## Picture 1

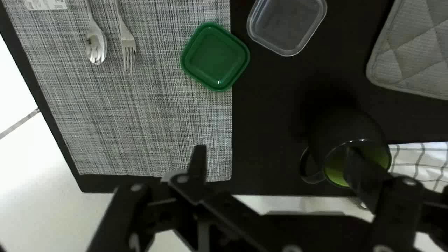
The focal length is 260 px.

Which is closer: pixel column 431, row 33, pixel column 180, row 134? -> pixel column 431, row 33
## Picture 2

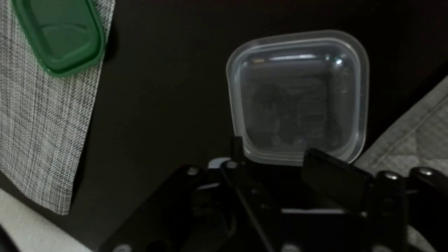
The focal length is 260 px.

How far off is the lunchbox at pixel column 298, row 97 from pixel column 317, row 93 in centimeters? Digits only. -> 1.3
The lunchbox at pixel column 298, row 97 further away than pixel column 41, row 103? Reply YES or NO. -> NO.
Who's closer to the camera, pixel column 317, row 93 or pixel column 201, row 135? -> pixel column 317, row 93
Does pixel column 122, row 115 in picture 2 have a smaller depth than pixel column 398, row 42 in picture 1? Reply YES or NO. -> YES.
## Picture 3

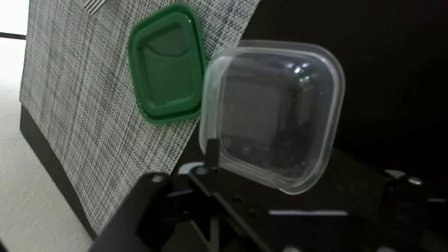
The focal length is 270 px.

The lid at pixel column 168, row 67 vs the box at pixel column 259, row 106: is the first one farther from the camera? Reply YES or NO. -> YES.
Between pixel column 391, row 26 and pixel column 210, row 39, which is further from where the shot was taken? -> pixel column 210, row 39
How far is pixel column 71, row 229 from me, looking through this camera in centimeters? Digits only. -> 36.8
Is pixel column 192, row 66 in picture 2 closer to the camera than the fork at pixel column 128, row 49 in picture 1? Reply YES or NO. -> YES.
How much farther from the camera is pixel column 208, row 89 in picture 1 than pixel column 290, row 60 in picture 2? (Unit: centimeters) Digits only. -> 23.9
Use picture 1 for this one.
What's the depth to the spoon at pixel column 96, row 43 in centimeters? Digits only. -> 38.8
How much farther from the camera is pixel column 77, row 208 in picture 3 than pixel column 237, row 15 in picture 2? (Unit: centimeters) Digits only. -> 20.1
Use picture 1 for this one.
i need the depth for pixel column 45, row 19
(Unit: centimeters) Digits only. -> 38.5
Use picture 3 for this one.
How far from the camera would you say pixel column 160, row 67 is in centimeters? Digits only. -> 23.1
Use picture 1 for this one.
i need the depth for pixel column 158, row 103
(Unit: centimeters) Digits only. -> 44.6
